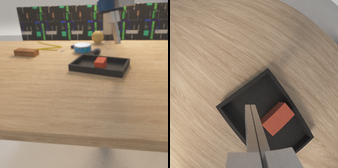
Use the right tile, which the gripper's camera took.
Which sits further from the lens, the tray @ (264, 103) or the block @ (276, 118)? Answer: The tray.
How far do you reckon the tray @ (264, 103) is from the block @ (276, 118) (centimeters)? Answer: 4.9 centimeters.
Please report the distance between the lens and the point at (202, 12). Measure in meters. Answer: 0.240 meters.
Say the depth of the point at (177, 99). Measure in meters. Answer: 0.199 meters.
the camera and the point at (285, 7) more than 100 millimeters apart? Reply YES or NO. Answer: YES.
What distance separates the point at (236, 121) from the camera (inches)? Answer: 7.9 inches.
